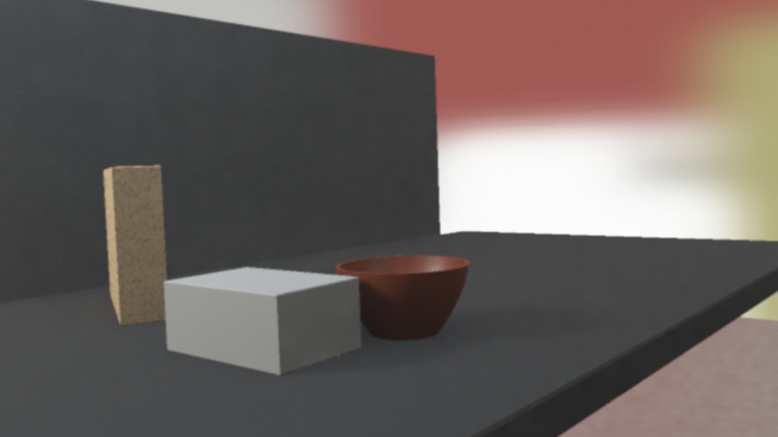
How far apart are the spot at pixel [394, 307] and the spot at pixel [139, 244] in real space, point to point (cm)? around 27.2 centimetres
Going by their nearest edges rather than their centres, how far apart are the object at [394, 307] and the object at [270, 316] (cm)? around 0.5 centimetres
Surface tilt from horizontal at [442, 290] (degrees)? around 71 degrees
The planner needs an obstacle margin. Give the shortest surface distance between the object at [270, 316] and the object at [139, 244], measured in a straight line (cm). around 10.0 centimetres
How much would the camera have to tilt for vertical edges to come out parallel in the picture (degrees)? around 4 degrees
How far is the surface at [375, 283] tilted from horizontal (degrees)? around 78 degrees
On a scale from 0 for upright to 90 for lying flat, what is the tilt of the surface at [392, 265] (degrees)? around 12 degrees
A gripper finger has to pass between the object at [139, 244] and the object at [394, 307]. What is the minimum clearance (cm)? around 18.5 centimetres
